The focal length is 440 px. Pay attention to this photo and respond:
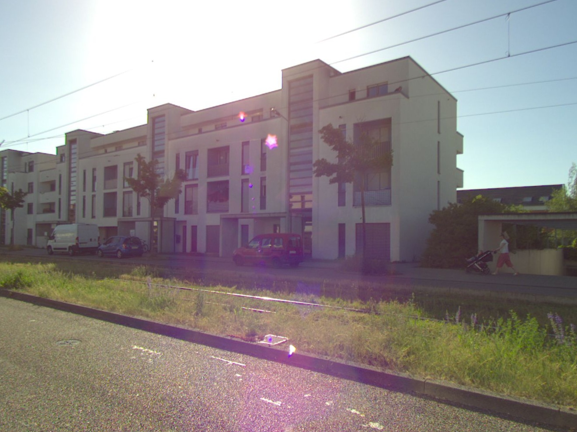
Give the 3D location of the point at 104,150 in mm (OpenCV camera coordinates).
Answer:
(-21197, -7330, 48726)

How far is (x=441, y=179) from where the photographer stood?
32.7m

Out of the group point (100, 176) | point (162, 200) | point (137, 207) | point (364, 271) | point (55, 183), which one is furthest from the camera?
point (55, 183)

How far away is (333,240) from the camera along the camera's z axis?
28475 millimetres

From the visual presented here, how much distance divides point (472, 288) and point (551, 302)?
9.46ft

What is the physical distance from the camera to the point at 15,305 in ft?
27.5

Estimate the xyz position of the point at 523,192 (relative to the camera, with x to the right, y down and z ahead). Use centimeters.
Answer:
(3539, -349, 6929)

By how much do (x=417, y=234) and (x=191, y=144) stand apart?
1973 cm

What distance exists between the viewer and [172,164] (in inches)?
1498

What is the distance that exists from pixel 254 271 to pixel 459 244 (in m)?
10.3

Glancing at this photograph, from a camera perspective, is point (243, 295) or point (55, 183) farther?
point (55, 183)

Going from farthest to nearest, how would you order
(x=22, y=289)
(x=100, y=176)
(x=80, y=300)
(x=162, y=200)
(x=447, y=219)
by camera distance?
(x=100, y=176), (x=162, y=200), (x=447, y=219), (x=22, y=289), (x=80, y=300)

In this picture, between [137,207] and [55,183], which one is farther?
[55,183]

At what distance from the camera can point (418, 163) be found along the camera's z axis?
28773 millimetres

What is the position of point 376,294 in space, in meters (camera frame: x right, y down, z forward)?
(2.29, 1.99, 11.58)

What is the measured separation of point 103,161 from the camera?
44.5 meters

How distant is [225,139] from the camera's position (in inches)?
1356

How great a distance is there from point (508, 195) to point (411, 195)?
49.3 meters

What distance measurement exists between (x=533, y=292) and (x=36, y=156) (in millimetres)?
60367

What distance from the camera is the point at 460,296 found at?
11700mm

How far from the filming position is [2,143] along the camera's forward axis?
88.7 feet

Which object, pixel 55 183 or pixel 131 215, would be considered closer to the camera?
pixel 131 215

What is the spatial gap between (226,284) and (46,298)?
5.88 m
